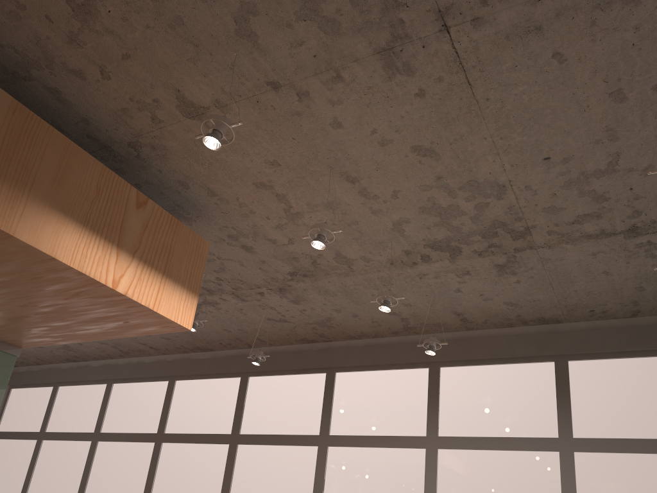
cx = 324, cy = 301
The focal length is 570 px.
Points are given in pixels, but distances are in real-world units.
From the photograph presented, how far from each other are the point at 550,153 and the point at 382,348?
9.06ft

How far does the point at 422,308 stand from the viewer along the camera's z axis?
4.54 meters

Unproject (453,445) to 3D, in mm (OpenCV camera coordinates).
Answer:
(1034, 1152, 4523)

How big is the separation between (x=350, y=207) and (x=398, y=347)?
2.08 metres

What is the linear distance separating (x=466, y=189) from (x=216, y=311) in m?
2.80

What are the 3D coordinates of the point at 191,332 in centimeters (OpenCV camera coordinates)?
(-135, 32, 574)

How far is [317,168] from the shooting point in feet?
9.85

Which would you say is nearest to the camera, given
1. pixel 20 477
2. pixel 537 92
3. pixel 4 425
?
pixel 537 92

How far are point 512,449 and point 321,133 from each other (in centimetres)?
287

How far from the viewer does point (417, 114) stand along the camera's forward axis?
2.55 m

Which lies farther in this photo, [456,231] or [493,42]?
[456,231]

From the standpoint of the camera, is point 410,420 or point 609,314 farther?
point 410,420

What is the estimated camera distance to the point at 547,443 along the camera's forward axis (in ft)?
13.8

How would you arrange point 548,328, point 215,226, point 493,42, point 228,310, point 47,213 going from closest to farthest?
1. point 493,42
2. point 47,213
3. point 215,226
4. point 548,328
5. point 228,310

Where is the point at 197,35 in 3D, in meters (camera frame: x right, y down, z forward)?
(-0.51, -1.07, 2.28)

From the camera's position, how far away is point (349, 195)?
3.20 metres

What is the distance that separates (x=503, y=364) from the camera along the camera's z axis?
4.60 m

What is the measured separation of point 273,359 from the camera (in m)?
5.73

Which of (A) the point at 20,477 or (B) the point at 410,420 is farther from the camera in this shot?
(A) the point at 20,477

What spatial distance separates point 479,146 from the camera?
106 inches

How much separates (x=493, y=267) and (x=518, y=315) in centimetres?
85

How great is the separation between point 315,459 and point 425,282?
6.60 ft

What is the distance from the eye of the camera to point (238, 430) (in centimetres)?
563
